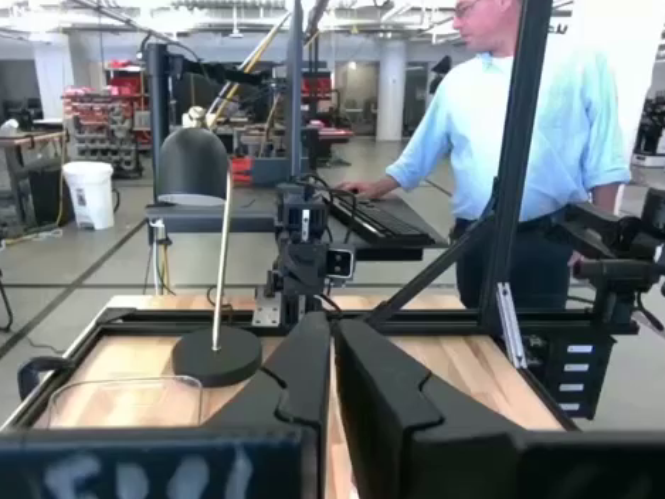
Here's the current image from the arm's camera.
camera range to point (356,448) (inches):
3
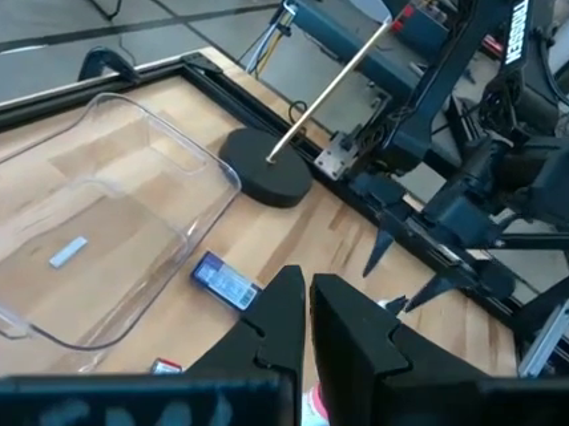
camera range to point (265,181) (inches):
24
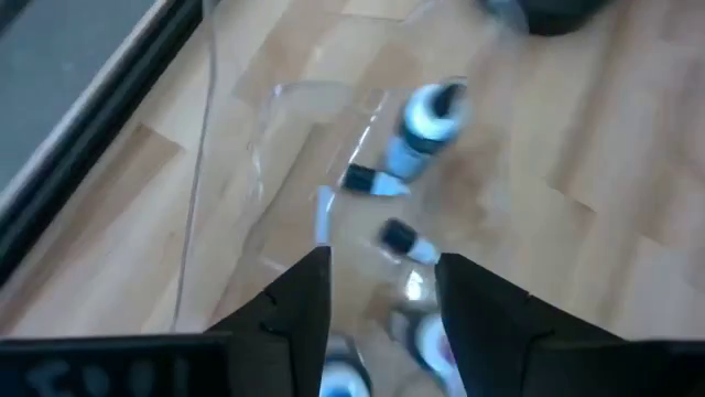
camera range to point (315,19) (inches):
12
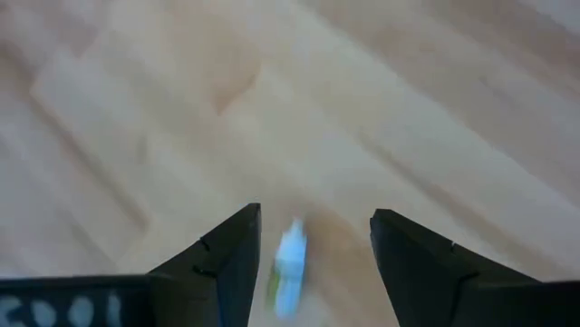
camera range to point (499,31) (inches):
7
